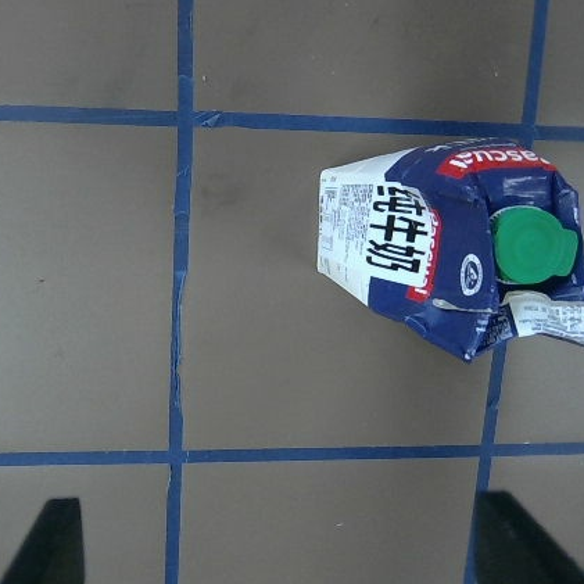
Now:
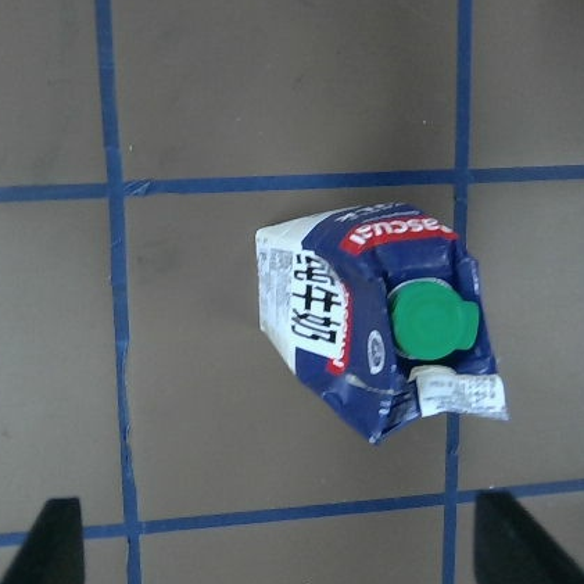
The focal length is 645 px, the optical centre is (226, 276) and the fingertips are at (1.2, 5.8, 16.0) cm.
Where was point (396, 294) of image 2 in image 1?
[497, 218]
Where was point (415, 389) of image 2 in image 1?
[509, 312]
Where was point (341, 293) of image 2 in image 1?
[429, 222]
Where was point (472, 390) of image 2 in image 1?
[566, 315]
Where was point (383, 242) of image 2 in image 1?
[484, 168]
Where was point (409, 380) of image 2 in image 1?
[503, 304]
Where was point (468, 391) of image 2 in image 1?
[562, 317]
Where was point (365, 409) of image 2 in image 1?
[457, 329]
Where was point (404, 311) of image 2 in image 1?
[505, 234]
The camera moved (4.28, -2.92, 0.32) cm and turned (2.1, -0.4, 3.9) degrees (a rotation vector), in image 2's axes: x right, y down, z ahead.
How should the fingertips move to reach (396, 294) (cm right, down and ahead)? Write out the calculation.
Same point in image 1: (497, 218)
Lens distortion: small
With the camera's turn undone = (497, 218) rotated by (-2.1, 0.4, -3.9) degrees = (498, 223)
Parallax in x = 498 - 396 = 102 px
Pixels from centre = 498 - 226 = 272 px
Depth = (focal length * move right - pixels from centre * move ahead) / parallax = (645 * 4.28 - 272 * 0.32) / 102 = (2760.6 - 87.04) / 102 = 2673.56 / 102 = 26.2 cm
Right of the camera = (x - centre x) * depth / focal length = (396 - 226) * 26.2 / 645 = 6.9 cm
Down from the camera = (y - centre y) * depth / focal length = (294 - 276) * 26.2 / 645 = 0.7 cm
From the fingertips = (right, down, depth) - fingertips = (6.9, 0.7, 26.2) - (1.2, 5.8, 16.0) = (5.7, -5.1, 10.2) cm
If I closed now, would that point be between the fingertips? no
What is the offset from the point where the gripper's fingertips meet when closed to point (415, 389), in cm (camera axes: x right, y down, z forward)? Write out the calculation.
Same point in image 1: (509, 312)
Lens distortion: small
With the camera's turn undone = (509, 312) rotated by (-2.1, 0.4, -3.9) degrees = (518, 316)
Parallax in x = 518 - 415 = 103 px
Pixels from centre = 518 - 226 = 292 px
Depth = (focal length * move right - pixels from centre * move ahead) / parallax = (645 * 4.28 - 292 * 0.32) / 103 = (2760.6 - 93.44) / 103 = 2667.16 / 103 = 25.9 cm
Right of the camera = (x - centre x) * depth / focal length = (415 - 226) * 25.9 / 645 = 7.6 cm
Down from the camera = (y - centre y) * depth / focal length = (389 - 276) * 25.9 / 645 = 4.5 cm
From the fingertips = (right, down, depth) - fingertips = (7.6, 4.5, 25.9) - (1.2, 5.8, 16.0) = (6.4, -1.3, 9.9) cm
If I closed now, would that point be between the fingertips? no
